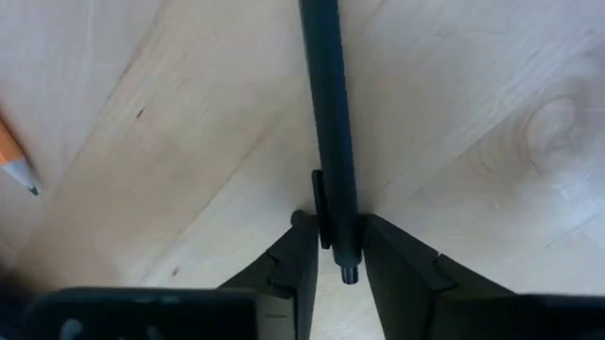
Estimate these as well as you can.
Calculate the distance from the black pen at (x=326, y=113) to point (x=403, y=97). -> 0.9 in.
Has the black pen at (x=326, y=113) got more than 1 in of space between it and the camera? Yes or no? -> Yes.
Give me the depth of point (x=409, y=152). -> 3.5 in.
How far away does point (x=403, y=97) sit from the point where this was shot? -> 3.3 in.
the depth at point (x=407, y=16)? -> 3.0 in.
